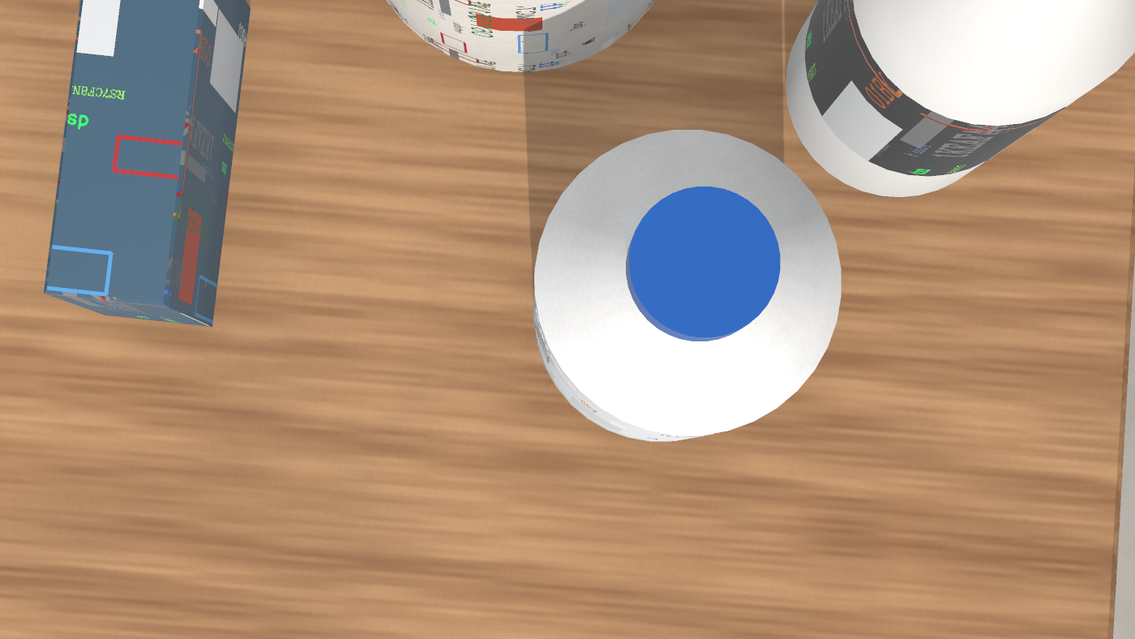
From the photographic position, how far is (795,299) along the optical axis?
434mm

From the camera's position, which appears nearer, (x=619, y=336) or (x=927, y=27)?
(x=927, y=27)

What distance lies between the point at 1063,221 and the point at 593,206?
0.555 ft

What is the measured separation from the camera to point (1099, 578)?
1.789 ft

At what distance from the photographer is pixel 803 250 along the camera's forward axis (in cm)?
43.8

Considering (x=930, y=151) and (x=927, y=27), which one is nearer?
(x=927, y=27)

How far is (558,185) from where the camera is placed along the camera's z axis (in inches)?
21.67

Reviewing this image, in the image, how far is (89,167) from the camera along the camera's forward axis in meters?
0.48

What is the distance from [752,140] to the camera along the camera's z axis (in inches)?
21.74

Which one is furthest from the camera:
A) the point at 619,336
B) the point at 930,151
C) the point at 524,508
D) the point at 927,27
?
the point at 524,508

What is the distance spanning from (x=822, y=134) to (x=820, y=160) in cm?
2.4

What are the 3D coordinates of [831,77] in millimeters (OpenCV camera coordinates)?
(62, -57, 483)

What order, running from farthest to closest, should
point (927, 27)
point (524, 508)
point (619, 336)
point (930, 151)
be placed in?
point (524, 508) → point (930, 151) → point (619, 336) → point (927, 27)

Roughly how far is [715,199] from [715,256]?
0.037 feet

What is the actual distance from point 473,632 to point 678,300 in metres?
0.17

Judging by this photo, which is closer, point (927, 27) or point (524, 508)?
point (927, 27)

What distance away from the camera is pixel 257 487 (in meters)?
0.54

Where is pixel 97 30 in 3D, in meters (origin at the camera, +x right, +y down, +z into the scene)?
(-0.109, -0.067, 0.481)

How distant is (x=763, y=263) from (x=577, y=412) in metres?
0.15

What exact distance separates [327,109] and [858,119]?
14.9 centimetres

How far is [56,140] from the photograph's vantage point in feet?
1.80

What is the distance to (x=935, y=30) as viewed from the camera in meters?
0.40

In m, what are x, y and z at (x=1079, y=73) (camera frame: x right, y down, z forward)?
(0.101, -0.048, 0.406)
